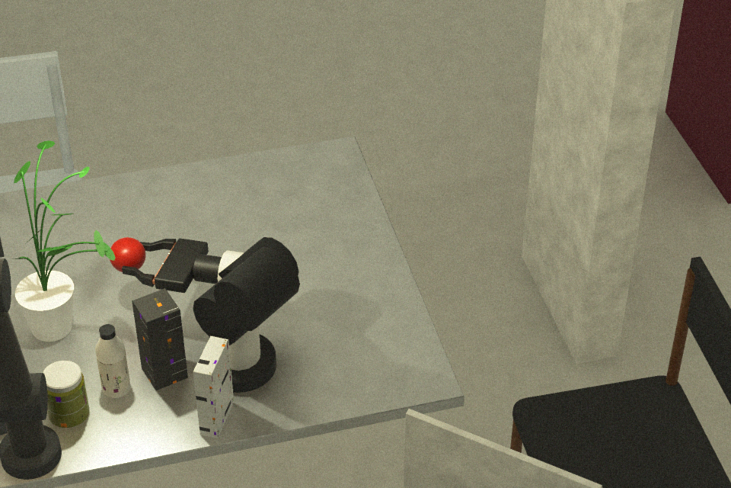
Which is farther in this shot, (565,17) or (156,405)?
(565,17)

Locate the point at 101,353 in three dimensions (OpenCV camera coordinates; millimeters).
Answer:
(-500, 207, 2829)

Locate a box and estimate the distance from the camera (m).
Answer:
(213, 386), 2.736 m

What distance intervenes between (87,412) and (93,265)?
0.432 metres

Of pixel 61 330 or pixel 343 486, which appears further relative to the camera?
pixel 343 486

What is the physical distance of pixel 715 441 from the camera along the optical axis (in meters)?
4.061

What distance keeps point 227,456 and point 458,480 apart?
134.0 centimetres

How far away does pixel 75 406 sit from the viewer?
2811mm

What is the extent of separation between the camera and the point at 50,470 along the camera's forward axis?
2.760 m

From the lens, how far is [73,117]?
5.142 m

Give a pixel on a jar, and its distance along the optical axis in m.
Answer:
(66,394), 2.782 m

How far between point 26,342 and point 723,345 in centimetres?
148.3

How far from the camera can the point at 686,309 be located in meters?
3.420

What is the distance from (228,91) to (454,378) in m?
2.538

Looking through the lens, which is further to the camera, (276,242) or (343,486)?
(343,486)

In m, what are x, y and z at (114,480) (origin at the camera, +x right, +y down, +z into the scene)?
(-0.665, 0.627, 3.958)

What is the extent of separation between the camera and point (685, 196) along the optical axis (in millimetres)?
4831

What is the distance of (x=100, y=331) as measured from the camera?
9.234 ft

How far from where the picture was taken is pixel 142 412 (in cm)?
287.5
